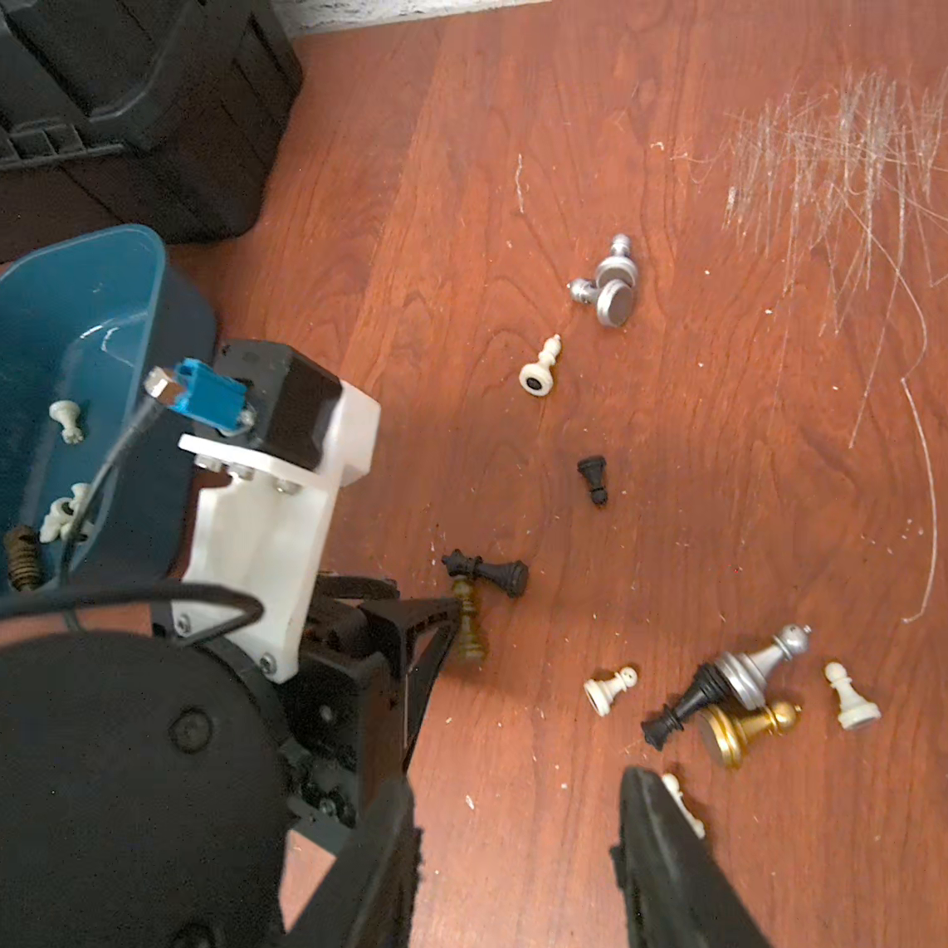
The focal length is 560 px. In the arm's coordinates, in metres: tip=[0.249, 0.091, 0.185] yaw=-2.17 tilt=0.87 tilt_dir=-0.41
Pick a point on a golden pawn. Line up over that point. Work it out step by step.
Golden pawn: at (471, 645)
Going straight down, the gripper lands at: (613, 760)
Error right in the image ≈ -0.069 m
Error up in the image ≈ 0.049 m
Image right, in the arm's axes = (cos(yaw), sin(yaw)) = (cos(-2.17), sin(-2.17)) = (-0.564, -0.826)
Image up, in the arm's axes = (-sin(yaw), cos(yaw)) = (0.826, -0.564)
Move = error right × image right + error up × image up = -0.069 × (-0.564, -0.826) + 0.049 × (0.826, -0.564) = (0.079, 0.029) m
Goal = tip + move = (0.249, 0.091) + (0.079, 0.029) = (0.328, 0.120) m
Distance to move = √(0.079² + 0.029²) = 0.084 m
Lined up to begin with (within 0.02 m)? 0.084 ≥ 0.02, so no
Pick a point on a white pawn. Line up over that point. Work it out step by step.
White pawn: at (859, 711)
Going straight down, the gripper lands at: (613, 760)
Error right in the image ≈ 0.102 m
Error up in the image ≈ 0.020 m
Image right, in the arm's axes = (cos(yaw), sin(yaw)) = (cos(-2.17), sin(-2.17)) = (-0.564, -0.826)
Image up, in the arm's axes = (-sin(yaw), cos(yaw)) = (0.826, -0.564)
Move = error right × image right + error up × image up = 0.102 × (-0.564, -0.826) + 0.020 × (0.826, -0.564) = (-0.041, -0.096) m
Goal = tip + move = (0.249, 0.091) + (-0.041, -0.096) = (0.208, -0.005) m
Distance to move = √((-0.041)² + (-0.096)²) = 0.104 m
Lined up to begin with (within 0.02 m)? 0.104 ≥ 0.02, so no
